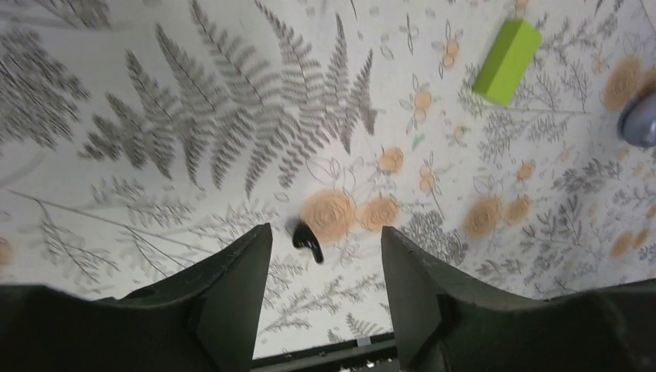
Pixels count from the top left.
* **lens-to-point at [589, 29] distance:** 25.0 centimetres
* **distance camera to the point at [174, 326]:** 5.4 centimetres
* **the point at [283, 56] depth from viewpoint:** 17.3 centimetres
